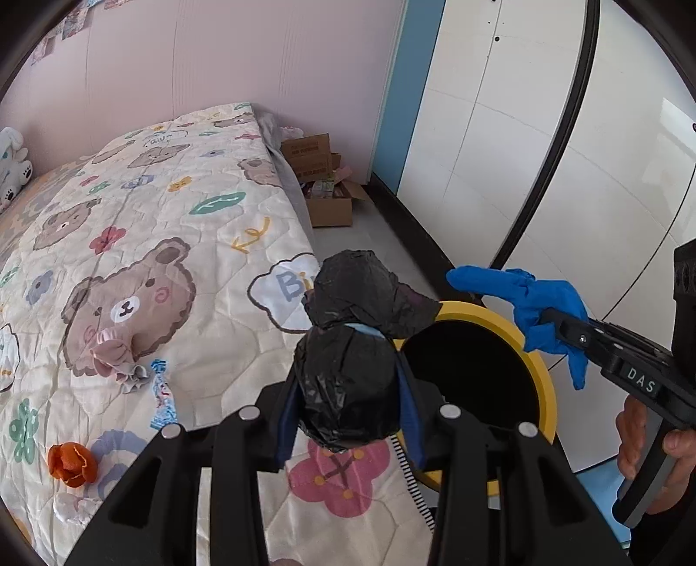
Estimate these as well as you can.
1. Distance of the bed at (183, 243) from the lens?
roughly 13.2 inches
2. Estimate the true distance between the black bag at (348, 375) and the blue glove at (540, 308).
roughly 5.9 inches
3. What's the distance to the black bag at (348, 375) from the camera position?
roughly 3.8 inches
